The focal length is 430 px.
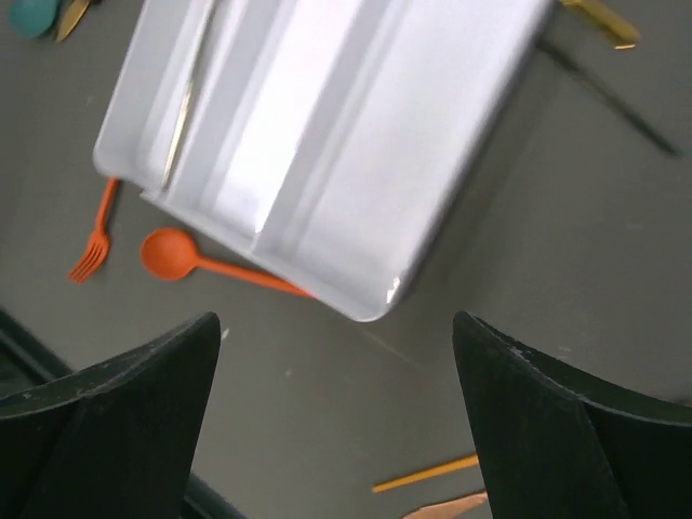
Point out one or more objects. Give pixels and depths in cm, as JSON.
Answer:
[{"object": "fork", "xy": [92, 243], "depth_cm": 37.8}, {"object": "orange spoon", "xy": [168, 252], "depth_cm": 34.7}, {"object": "black stick", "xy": [642, 123], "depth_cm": 24.6}, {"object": "tray", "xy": [324, 141], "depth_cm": 30.6}]

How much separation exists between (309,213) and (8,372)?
35.8 cm

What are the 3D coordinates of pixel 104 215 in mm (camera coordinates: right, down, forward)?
(-213, -42, 371)

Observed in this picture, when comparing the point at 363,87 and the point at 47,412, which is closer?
the point at 47,412

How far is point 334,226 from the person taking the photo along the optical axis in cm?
30.5

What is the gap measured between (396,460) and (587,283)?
173 mm

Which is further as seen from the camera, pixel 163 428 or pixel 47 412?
pixel 163 428

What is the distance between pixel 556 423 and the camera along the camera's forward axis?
78 millimetres

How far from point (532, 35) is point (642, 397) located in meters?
0.259

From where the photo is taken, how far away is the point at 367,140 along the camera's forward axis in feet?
0.971

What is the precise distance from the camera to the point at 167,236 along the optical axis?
0.345 metres

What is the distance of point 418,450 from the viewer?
29.0 cm

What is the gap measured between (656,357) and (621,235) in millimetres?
74

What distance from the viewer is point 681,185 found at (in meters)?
0.241

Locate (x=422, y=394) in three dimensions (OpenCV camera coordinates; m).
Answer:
(0.052, 0.090, 0.289)

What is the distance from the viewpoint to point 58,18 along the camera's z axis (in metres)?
0.391

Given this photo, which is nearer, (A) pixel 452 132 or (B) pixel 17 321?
(A) pixel 452 132

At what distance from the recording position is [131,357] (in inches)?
3.88
